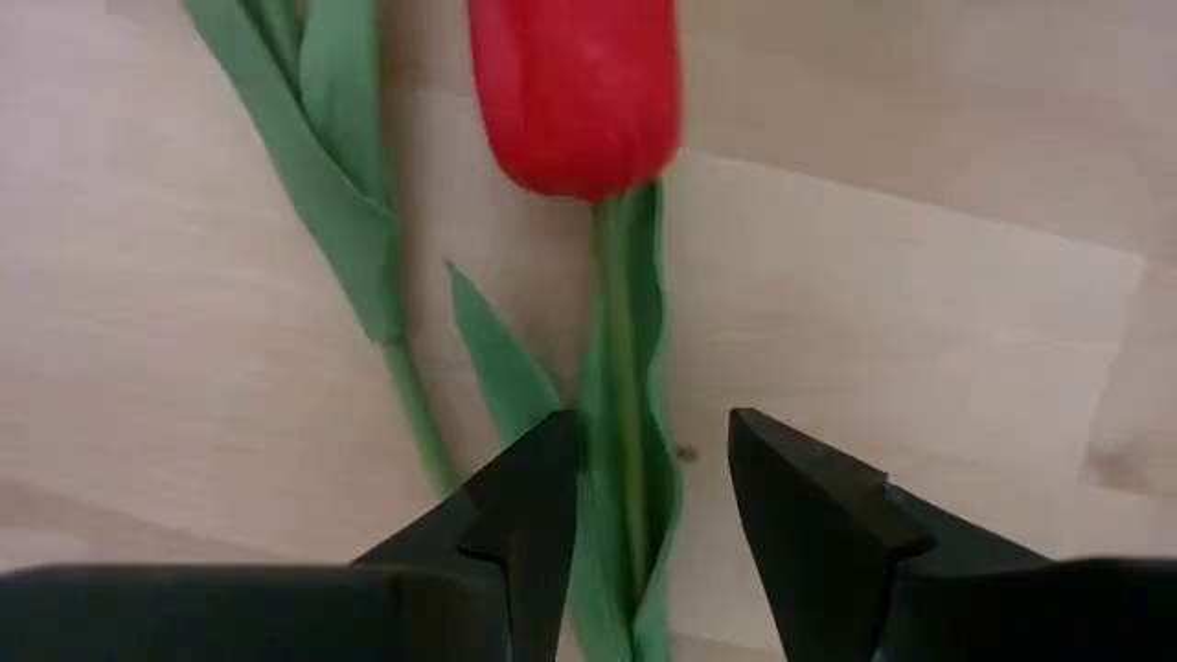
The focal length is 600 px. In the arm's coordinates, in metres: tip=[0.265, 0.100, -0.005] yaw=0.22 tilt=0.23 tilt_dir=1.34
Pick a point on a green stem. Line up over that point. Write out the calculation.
Green stem: at (611, 214)
Where the gripper would land: (648, 440)
Offset right in the image ~ -0.007 m
Offset up in the image ~ 0.041 m
Image right, in the arm's axes = (cos(yaw), sin(yaw)) = (cos(0.22), sin(0.22)) = (0.976, 0.218)
Image up, in the arm's axes = (-sin(yaw), cos(yaw)) = (-0.218, 0.976)
Move = offset right * image right + offset up * image up = -0.007 * (0.976, 0.218) + 0.041 * (-0.218, 0.976) = (-0.016, 0.038) m
New position = tip + move = (0.265, 0.100) + (-0.016, 0.038) = (0.249, 0.138) m
Length of the move = sqrt((-0.016)**2 + 0.038**2) = 0.041 m
Lined up to begin with (within 0.02 m)? 0.041 >= 0.02, so no
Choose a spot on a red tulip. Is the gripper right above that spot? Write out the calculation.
Red tulip: at (574, 56)
Where the gripper would land: (648, 440)
Offset right in the image ~ -0.015 m
Offset up in the image ~ 0.061 m
Image right, in the arm's axes = (cos(yaw), sin(yaw)) = (cos(0.22), sin(0.22)) = (0.976, 0.218)
Image up, in the arm's axes = (-sin(yaw), cos(yaw)) = (-0.218, 0.976)
Move = offset right * image right + offset up * image up = -0.015 * (0.976, 0.218) + 0.061 * (-0.218, 0.976) = (-0.028, 0.056) m
New position = tip + move = (0.265, 0.100) + (-0.028, 0.056) = (0.237, 0.156) m
Length of the move = sqrt((-0.028)**2 + 0.056**2) = 0.063 m
Lined up (within 0.02 m)? 0.063 >= 0.02, so no
